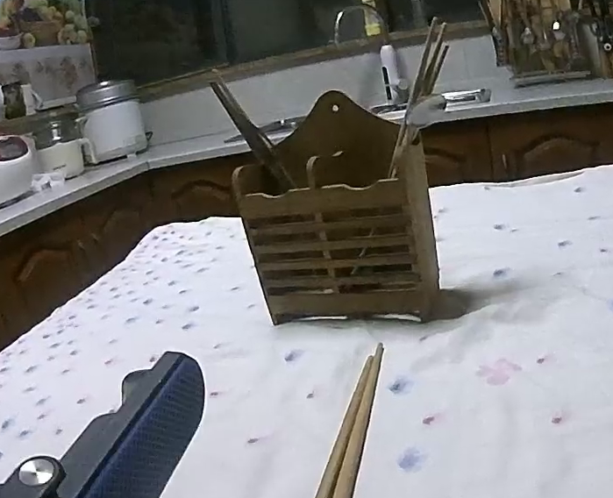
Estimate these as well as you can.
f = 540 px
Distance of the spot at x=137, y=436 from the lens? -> 9 cm
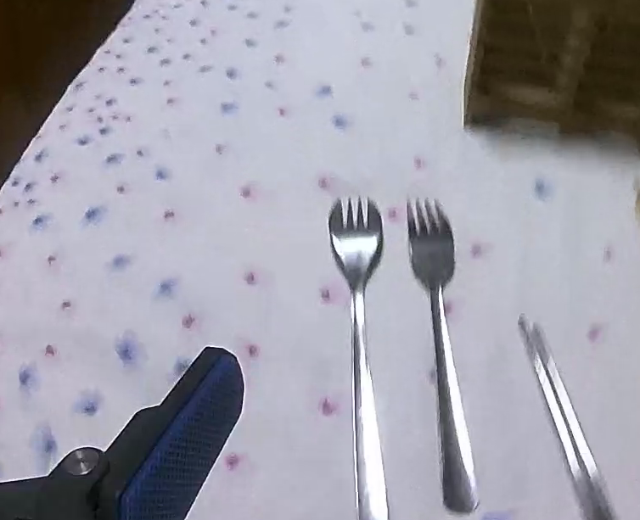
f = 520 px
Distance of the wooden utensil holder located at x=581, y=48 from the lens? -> 28 cm
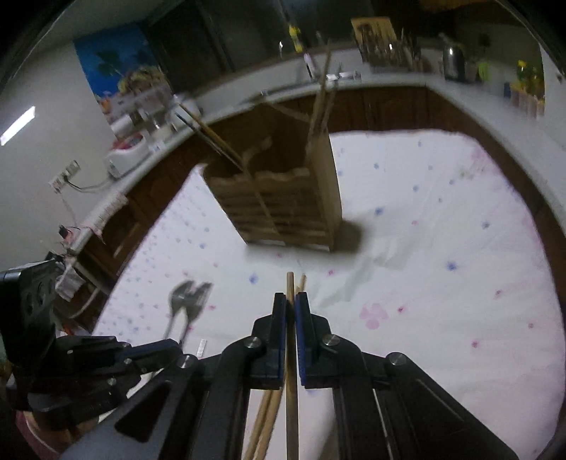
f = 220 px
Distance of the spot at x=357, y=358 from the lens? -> 7 cm
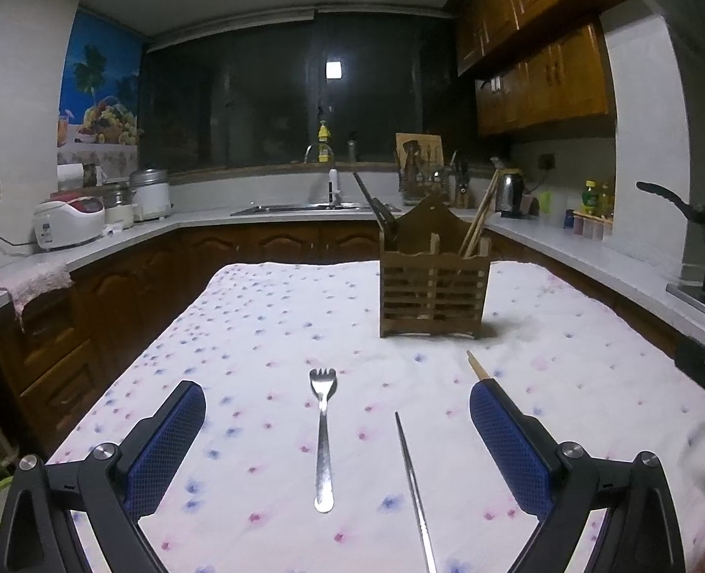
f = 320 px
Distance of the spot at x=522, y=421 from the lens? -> 8 cm
